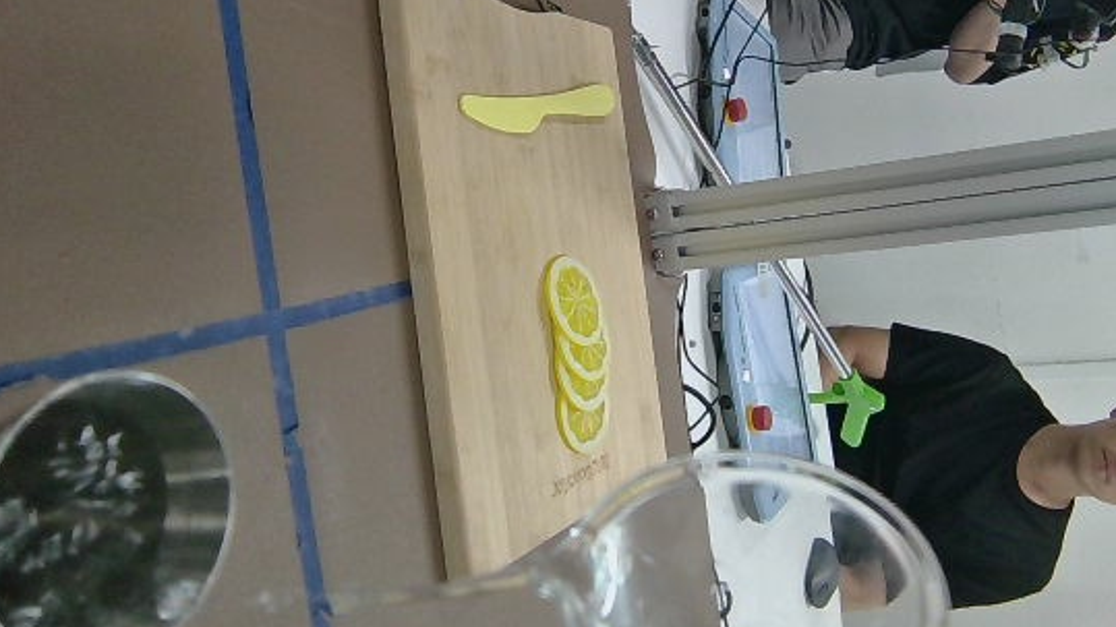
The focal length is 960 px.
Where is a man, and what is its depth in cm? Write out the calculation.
Pixel: (965, 448)
Edge pixels: (981, 604), (1041, 399)
Span in pixels = sqrt((1041 - 981)^2 + (604 - 399)^2) = 214 px
True span ≈ 37.2 cm
Distance from the camera = focal length * true span / span in pixels = 960 * 37.2 / 214 = 166.9 cm
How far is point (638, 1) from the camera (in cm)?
104.4
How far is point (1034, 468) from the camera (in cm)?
165.7
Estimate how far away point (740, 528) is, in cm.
16.7
